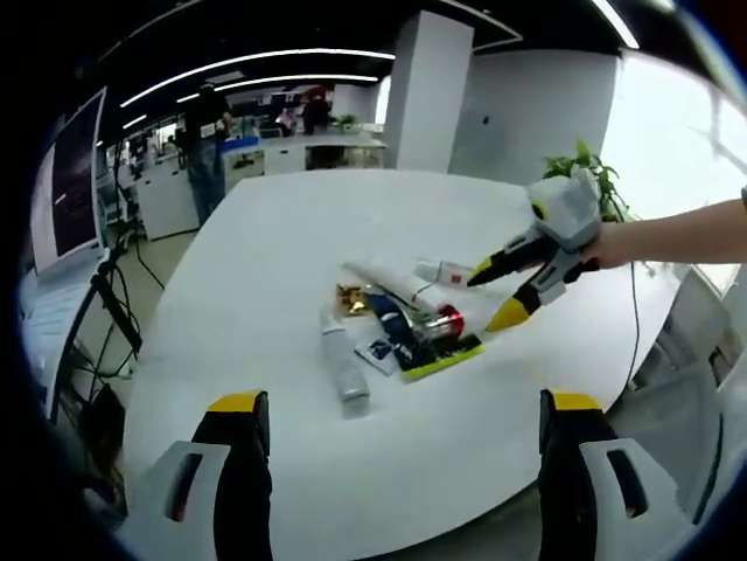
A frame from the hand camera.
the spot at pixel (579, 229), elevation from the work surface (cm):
18.3
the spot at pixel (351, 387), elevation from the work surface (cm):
2.7
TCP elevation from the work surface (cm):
11.9
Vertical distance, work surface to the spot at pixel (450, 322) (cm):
3.5
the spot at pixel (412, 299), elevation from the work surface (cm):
2.1
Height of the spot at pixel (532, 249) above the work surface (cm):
12.4
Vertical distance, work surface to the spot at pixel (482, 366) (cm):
0.0
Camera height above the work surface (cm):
23.5
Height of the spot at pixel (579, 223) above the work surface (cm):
18.8
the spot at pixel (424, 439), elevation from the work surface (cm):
0.0
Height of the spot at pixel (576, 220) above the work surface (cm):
19.0
